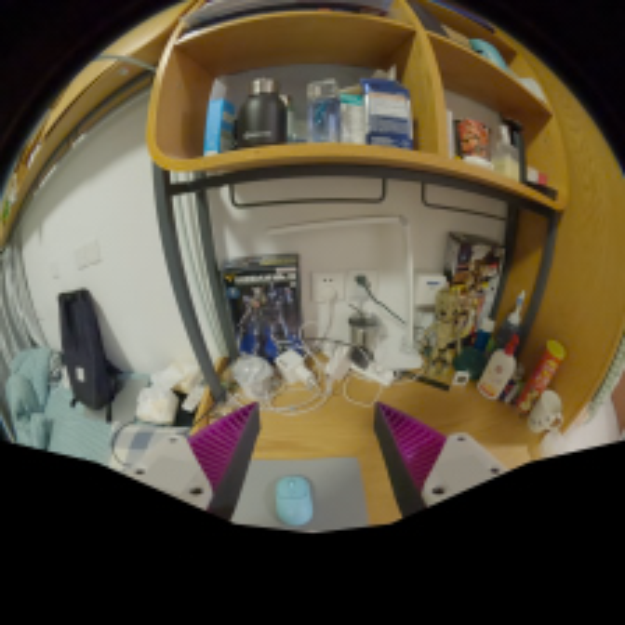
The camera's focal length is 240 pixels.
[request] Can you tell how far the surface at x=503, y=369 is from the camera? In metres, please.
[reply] 0.457 metres
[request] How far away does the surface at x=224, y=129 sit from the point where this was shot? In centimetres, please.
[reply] 26.9 centimetres
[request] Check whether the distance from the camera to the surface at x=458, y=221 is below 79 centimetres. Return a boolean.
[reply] True
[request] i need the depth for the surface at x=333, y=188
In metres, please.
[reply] 0.538 metres
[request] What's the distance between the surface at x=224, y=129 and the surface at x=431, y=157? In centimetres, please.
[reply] 29.9 centimetres
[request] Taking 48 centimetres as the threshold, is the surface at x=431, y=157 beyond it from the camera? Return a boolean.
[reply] False
